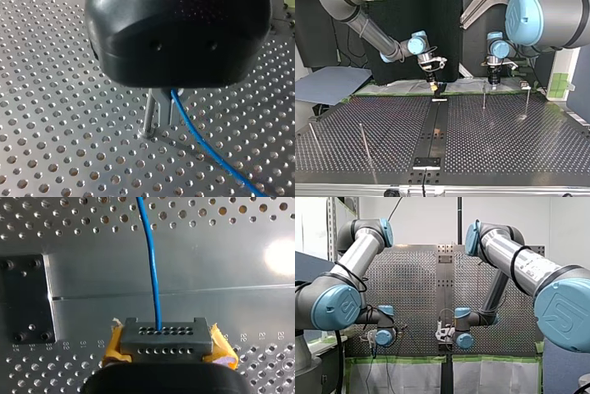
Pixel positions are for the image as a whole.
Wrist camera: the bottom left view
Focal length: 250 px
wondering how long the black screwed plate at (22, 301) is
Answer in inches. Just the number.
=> 3.8
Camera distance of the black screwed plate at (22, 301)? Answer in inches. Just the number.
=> 11.1
